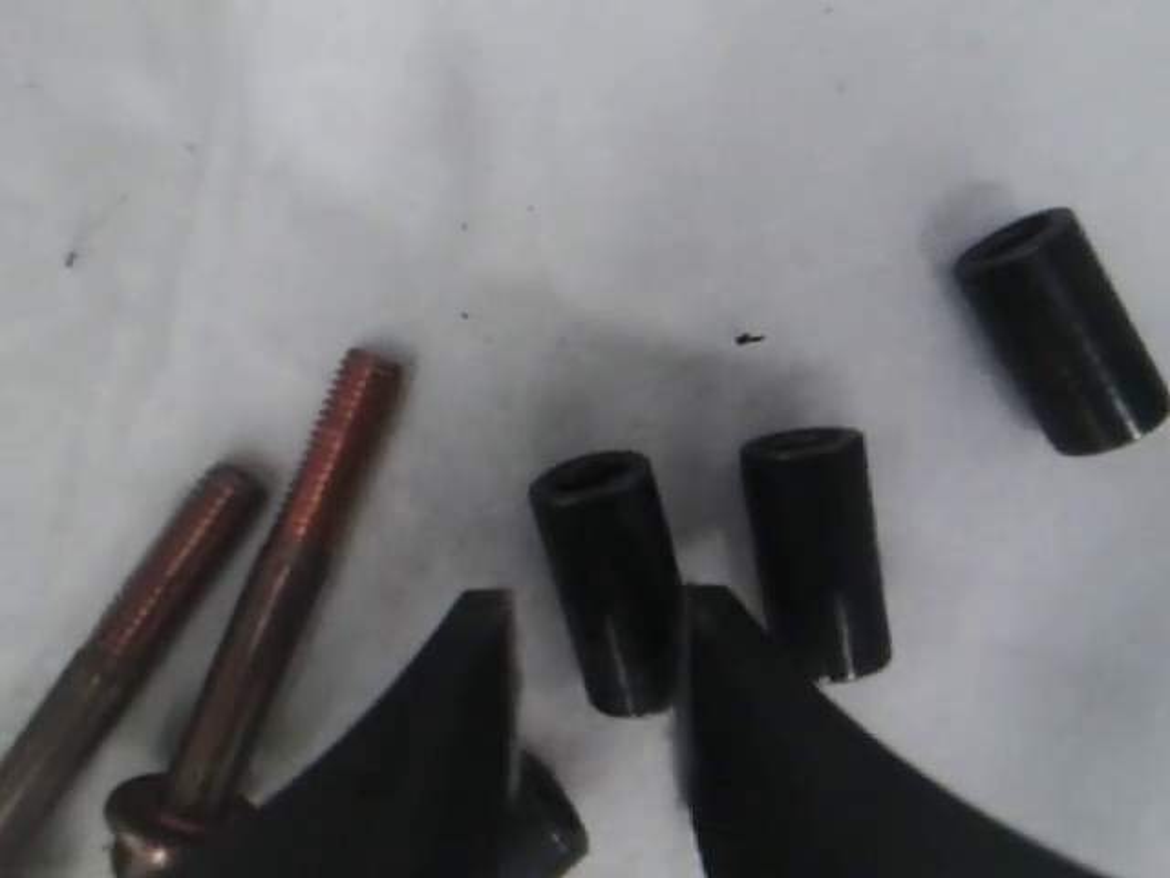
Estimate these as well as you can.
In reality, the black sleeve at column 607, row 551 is 1.7 centimeters wide.
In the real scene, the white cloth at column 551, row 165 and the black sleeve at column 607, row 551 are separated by 5.8 centimeters, point to point.
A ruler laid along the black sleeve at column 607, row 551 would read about 3.8 centimeters.
